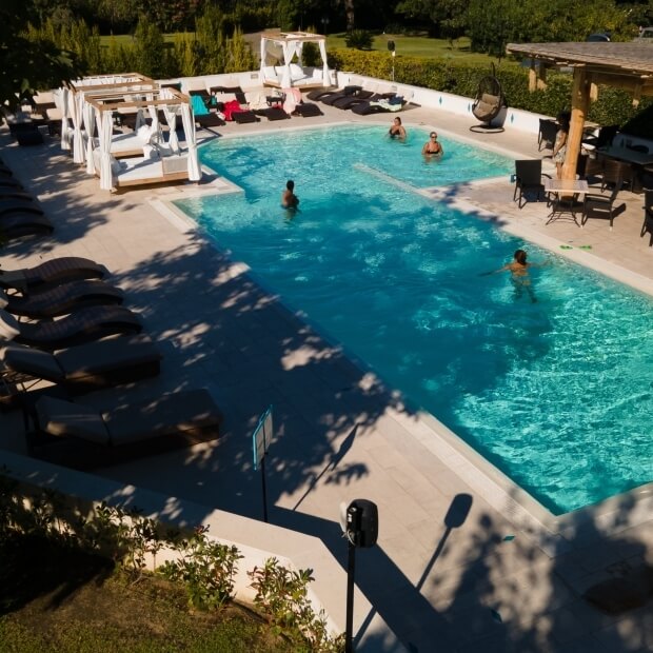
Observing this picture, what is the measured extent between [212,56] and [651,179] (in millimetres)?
22172

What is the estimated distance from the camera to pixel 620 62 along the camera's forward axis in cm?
1435

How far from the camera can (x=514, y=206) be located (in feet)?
57.1

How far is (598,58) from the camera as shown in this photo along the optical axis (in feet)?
49.0

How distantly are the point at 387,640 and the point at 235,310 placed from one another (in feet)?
24.9

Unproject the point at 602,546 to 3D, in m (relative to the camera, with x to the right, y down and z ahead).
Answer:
(2.64, 2.10, 7.09)

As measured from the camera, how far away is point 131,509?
6.57 m

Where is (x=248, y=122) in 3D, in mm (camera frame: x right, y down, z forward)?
(-2844, -7386, 26922)

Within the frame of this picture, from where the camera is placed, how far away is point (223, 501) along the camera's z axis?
7.74 metres

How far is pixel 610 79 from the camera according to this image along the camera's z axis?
1560cm

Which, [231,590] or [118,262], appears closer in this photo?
[231,590]

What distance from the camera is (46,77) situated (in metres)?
6.46

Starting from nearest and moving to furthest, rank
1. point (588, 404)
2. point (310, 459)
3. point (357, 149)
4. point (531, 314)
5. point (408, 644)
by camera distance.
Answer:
point (408, 644)
point (310, 459)
point (588, 404)
point (531, 314)
point (357, 149)

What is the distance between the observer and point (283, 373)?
33.9 ft

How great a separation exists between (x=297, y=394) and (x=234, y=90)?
23.2 m

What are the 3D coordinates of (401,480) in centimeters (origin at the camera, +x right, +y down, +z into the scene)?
(82, 167, 805)

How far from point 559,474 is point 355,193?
463 inches

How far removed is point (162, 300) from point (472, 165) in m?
12.0

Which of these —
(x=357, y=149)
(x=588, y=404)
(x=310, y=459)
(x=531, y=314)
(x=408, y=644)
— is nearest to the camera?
(x=408, y=644)

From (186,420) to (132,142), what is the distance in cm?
1551

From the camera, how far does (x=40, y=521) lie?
6.90m

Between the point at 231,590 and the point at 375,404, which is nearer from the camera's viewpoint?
the point at 231,590

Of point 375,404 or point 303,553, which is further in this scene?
point 375,404
